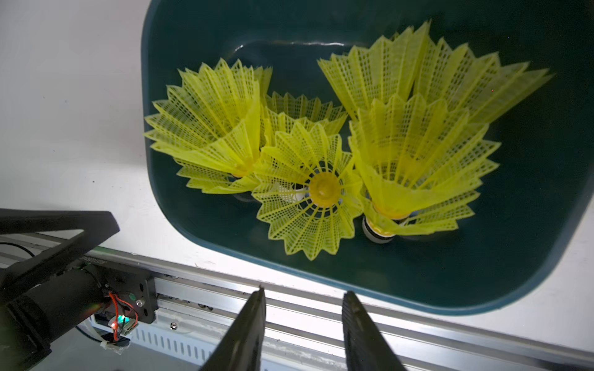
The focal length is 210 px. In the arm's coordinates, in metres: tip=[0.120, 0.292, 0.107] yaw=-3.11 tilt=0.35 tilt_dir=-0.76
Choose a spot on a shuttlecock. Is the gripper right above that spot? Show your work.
Shuttlecock: pixel (308, 189)
Where the gripper would land: (315, 255)
Gap right in the picture ≈ -0.008 m
Gap up in the picture ≈ 0.036 m
Picture right, in the arm's axes = (cos(yaw), sin(yaw)) = (cos(-3.11), sin(-3.11)) = (-1.000, -0.032)
Picture up, in the arm's axes = (-sin(yaw), cos(yaw)) = (0.032, -1.000)
Move = gap right × picture right + gap up × picture up = -0.008 × (-1.000, -0.032) + 0.036 × (0.032, -1.000) = (0.009, -0.036) m
Goal = tip + move = (0.120, 0.292) + (0.009, -0.036) = (0.129, 0.256) m
Length of the move = √(0.009² + (-0.036)²) = 0.037 m
Lined up (within 0.02 m)? 0.037 ≥ 0.02, so no
